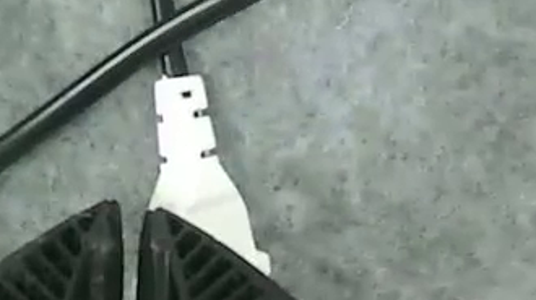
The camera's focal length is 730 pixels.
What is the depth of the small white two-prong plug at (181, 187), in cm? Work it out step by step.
Actual size: about 1.6 cm
Opposite edges: (150, 199), (225, 172)
Size in pixels = sqrt((225 - 150)^2 + (199 - 172)^2) = 80 px
Distance from the camera = focal length * actual size / size in pixels = 730 * 1.6 / 80 = 14.6 cm
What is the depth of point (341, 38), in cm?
15.0
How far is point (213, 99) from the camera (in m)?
0.149
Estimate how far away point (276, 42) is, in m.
0.149
